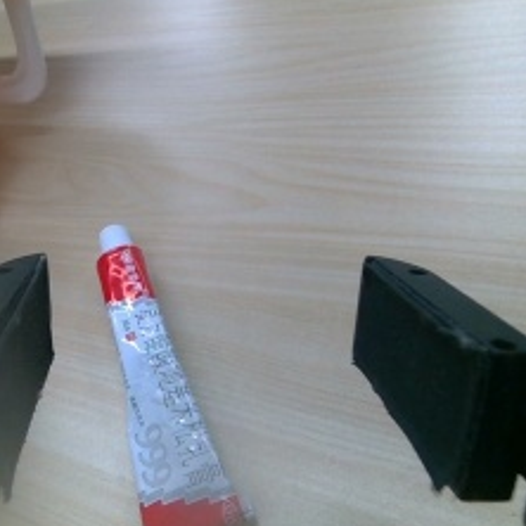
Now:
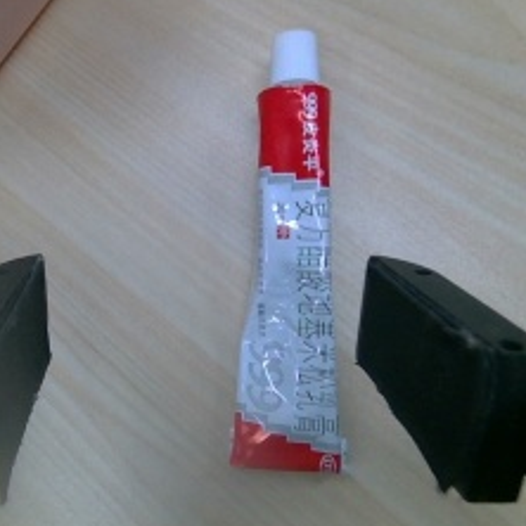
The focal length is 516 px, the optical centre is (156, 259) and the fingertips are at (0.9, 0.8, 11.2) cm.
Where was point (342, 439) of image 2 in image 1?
[232, 480]
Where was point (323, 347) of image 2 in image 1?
[186, 404]
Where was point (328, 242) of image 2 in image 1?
[166, 333]
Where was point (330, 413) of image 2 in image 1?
[212, 458]
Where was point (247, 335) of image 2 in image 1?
[131, 431]
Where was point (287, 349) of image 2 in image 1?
[162, 423]
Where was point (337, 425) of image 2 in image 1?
[222, 467]
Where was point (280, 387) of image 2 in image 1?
[166, 458]
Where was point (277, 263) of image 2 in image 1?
[133, 360]
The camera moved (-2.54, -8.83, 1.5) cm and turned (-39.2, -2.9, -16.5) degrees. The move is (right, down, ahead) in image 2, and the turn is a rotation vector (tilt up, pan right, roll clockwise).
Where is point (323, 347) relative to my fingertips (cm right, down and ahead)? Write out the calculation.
In image 1: (186, 404)
Lens distortion: small
With the camera's turn undone = (186, 404) rotated by (39.2, 2.9, 16.5) degrees = (225, 47)
Parallax in y = 47 − 347 = -300 px
Pixels from centre = 47 − 259 = -212 px
Depth = (focal length × move down − pixels from centre × move ahead) / parallax = (516 × (-8.83) − (-212) × 1.5) / (-300) = (-4556.28 − (-318)) / (-300) = -4238.28 / (-300) = 14.1 cm
Right of the camera = (x − centre x) × depth / focal length = (323 − 156) × 14.1 / 516 = 4.6 cm
Down from the camera = (y − centre y) × depth / focal length = (347 − 259) × 14.1 / 516 = 2.4 cm
From the fingertips = (right, down, depth) − fingertips = (4.6, 2.4, 14.1) − (0.9, 0.8, 11.2) = (3.7, 1.6, 2.9) cm
Between the fingers? no
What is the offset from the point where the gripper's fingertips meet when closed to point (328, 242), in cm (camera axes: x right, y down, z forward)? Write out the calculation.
In image 1: (166, 333)
Lens distortion: small
With the camera's turn undone = (166, 333) rotated by (39.2, 2.9, 16.5) degrees = (230, -42)
Parallax in y = -42 − 242 = -284 px
Pixels from centre = -42 − 259 = -301 px
Depth = (focal length × move down − pixels from centre × move ahead) / parallax = (516 × (-8.83) − (-301) × 1.5) / (-284) = (-4556.28 − (-451.5)) / (-284) = -4104.78 / (-284) = 14.5 cm
Right of the camera = (x − centre x) × depth / focal length = (328 − 156) × 14.5 / 516 = 4.8 cm
Down from the camera = (y − centre y) × depth / focal length = (242 − 259) × 14.5 / 516 = -0.5 cm
From the fingertips = (right, down, depth) − fingertips = (4.8, -0.5, 14.5) − (0.9, 0.8, 11.2) = (3.9, -1.3, 3.3) cm
Between the fingers? no
